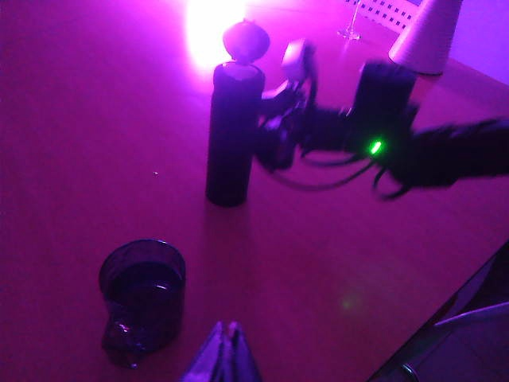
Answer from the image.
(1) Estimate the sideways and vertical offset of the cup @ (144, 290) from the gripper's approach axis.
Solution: Left 124 mm; down 213 mm.
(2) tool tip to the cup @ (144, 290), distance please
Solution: 340 mm.
